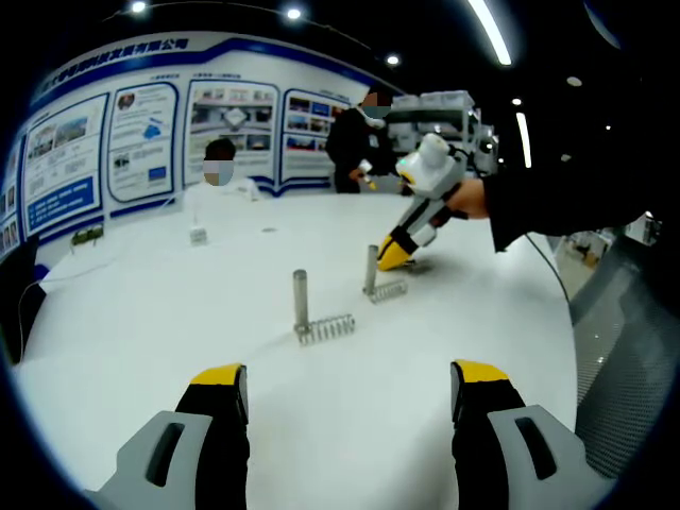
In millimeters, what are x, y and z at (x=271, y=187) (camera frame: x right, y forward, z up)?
(-761, 2149, 757)

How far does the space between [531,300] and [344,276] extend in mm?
292

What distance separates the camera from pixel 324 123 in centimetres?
225.2

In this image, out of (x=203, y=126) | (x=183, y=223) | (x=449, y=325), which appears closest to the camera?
(x=449, y=325)

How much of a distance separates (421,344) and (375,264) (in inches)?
4.09

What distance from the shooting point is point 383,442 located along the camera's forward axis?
0.100 metres

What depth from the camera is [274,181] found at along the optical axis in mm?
2148

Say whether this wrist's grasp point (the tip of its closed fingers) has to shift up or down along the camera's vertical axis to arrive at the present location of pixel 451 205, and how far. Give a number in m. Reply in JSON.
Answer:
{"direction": "up", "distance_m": 0.131}

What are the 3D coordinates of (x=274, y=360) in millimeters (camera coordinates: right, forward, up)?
(-56, 159, -79)

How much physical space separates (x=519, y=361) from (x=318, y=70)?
291.4 centimetres

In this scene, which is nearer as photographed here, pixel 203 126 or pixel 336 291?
pixel 336 291

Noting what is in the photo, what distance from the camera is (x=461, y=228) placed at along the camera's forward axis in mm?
667

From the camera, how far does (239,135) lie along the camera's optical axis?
171.0 centimetres

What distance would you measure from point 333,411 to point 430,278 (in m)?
0.242

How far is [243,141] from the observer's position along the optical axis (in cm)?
176.5

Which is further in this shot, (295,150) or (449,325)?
(295,150)

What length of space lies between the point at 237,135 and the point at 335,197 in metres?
1.373

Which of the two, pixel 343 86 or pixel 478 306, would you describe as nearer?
pixel 478 306

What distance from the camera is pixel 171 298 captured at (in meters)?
0.215

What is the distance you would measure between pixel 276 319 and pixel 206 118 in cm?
215.0

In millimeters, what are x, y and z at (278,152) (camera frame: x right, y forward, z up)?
(-680, 2048, 1112)

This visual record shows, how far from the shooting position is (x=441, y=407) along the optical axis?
121mm

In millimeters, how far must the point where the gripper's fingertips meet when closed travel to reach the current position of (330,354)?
61

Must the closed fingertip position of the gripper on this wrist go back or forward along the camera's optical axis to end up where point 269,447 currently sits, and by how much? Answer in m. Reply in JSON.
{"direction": "back", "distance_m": 0.025}

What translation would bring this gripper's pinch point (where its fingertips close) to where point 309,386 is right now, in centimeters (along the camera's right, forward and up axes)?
(-2.9, 2.4, -3.0)

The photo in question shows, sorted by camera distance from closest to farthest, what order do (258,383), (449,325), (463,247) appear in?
(258,383) → (449,325) → (463,247)

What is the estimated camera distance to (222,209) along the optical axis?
762mm
